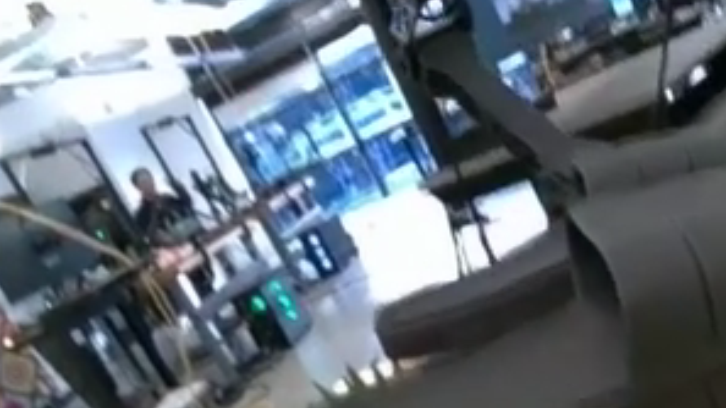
camera proximity pixel <688, 321> vs pixel <309, 64> = pixel <688, 321>
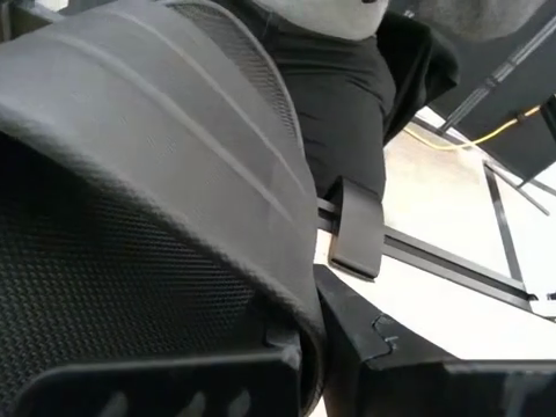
camera proximity pixel <75, 125> vs pixel <536, 126> = pixel <75, 125>
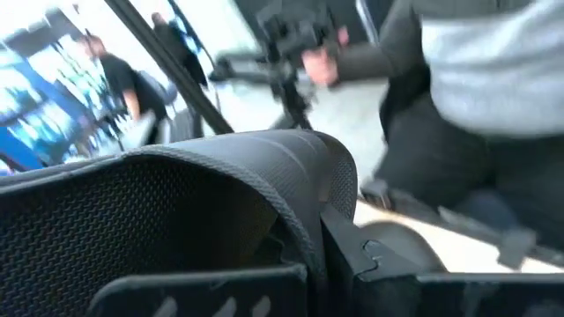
camera proximity pixel <513, 68> vs pixel <533, 248> = pixel <533, 248>
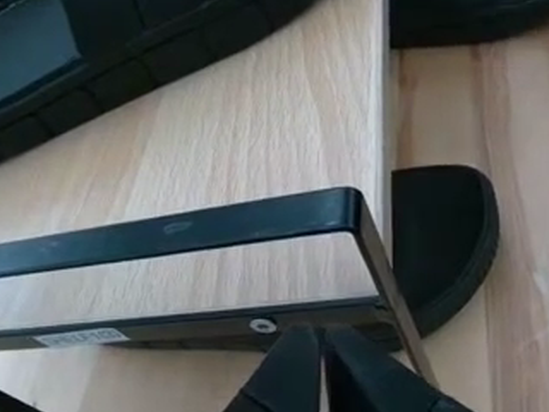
camera proximity pixel <474, 409> vs pixel <429, 0> = pixel <474, 409>
